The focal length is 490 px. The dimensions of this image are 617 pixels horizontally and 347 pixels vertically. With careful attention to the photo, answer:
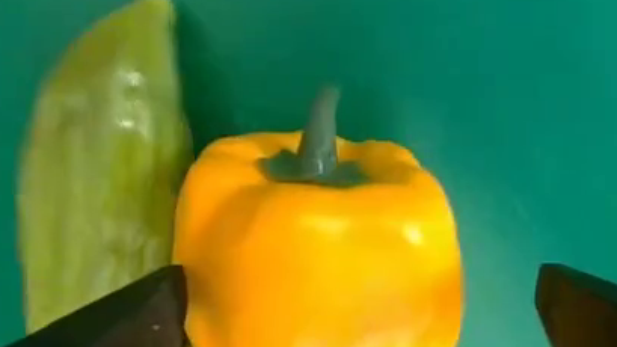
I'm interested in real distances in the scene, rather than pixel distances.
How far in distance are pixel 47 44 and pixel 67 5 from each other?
0.60 inches

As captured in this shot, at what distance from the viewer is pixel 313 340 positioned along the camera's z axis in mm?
95

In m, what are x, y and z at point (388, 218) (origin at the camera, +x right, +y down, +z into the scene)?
(0.016, 0.009, 0.101)

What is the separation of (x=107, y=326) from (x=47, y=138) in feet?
0.270

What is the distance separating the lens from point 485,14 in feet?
0.525

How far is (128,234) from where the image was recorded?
0.433 feet

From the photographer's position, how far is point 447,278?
104 mm

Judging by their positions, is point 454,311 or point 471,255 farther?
point 471,255

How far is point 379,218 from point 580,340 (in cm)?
4.4

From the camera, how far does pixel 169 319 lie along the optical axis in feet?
0.312

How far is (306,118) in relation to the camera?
0.562 ft

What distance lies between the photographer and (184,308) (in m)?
0.105

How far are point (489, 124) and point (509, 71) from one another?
0.72 inches

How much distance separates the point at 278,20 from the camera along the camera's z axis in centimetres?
16.4

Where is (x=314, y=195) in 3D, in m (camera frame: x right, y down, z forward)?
(0.001, 0.005, 0.101)

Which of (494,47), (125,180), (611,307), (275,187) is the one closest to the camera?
(611,307)

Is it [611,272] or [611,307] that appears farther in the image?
[611,272]

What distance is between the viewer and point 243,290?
9.8 cm

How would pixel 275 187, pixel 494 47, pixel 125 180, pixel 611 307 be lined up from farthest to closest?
pixel 494 47 > pixel 125 180 > pixel 275 187 > pixel 611 307

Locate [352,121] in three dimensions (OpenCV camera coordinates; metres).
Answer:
(0.015, -0.018, 0.172)

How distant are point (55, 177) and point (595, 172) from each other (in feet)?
0.575

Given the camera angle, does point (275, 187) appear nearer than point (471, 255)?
Yes
